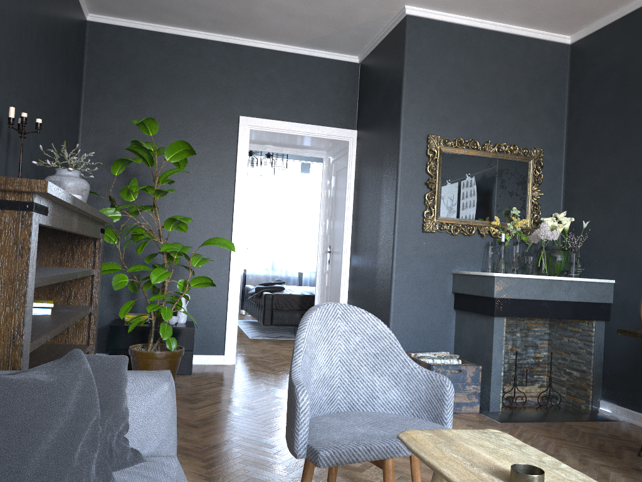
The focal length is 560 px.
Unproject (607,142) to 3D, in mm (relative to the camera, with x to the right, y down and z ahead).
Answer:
(2185, -822, 4244)

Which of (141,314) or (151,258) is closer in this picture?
(151,258)

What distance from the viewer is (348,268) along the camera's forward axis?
5357 millimetres

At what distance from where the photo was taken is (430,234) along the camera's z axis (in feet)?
14.4

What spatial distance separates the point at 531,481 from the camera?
1.07 meters

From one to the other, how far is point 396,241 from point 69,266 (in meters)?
2.32

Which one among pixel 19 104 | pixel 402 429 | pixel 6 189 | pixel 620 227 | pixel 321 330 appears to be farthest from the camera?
pixel 620 227

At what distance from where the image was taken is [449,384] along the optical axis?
2.03 m

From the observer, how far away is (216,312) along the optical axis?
16.6ft

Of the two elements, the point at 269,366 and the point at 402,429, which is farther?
the point at 269,366

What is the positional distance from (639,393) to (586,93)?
7.71ft

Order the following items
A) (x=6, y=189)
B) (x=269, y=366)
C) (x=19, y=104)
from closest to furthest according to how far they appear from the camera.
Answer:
(x=6, y=189), (x=19, y=104), (x=269, y=366)

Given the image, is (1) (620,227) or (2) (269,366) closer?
(1) (620,227)

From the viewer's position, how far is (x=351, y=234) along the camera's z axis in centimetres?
536

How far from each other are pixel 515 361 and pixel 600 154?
1.76 meters

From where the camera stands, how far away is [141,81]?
16.2 feet

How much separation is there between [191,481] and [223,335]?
2736 millimetres

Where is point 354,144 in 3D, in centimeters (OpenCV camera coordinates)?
(32, -102, 539)

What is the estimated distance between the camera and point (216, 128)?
16.7 ft

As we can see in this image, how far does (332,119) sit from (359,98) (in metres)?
0.33

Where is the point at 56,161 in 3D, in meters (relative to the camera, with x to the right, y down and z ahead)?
(-1.47, -0.49, 3.08)

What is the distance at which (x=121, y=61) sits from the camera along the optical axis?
16.0 feet

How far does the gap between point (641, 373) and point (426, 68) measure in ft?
8.89
